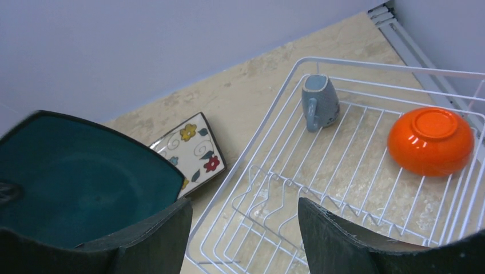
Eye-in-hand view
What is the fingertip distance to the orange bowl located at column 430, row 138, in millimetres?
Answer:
319
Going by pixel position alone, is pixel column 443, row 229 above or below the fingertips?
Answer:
below
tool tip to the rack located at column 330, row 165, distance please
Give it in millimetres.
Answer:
353
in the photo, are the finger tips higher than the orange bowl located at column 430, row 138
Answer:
no
